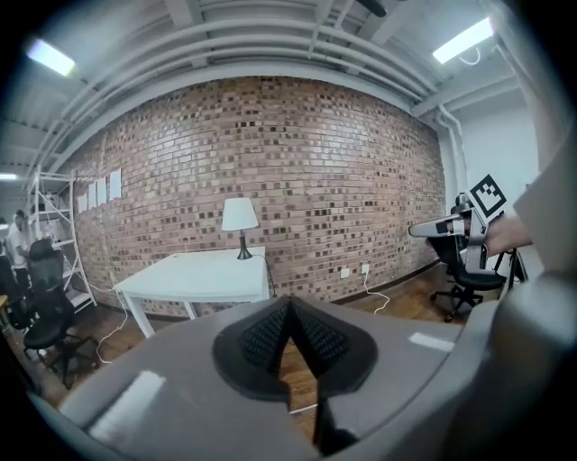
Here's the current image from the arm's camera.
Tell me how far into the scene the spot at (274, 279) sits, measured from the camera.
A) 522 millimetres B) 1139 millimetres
B
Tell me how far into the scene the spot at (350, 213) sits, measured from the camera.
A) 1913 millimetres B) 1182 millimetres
B
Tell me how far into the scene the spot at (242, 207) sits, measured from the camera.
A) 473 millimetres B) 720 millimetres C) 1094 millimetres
B
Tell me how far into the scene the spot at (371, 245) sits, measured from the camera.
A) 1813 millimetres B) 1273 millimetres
B
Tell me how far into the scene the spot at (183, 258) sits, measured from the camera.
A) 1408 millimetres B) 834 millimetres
B
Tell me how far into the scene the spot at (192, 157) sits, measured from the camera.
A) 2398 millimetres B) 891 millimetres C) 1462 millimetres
B
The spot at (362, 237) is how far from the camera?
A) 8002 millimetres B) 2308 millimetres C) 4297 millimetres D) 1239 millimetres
D
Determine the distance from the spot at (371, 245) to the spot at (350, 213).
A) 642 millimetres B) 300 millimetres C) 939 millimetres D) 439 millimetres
D
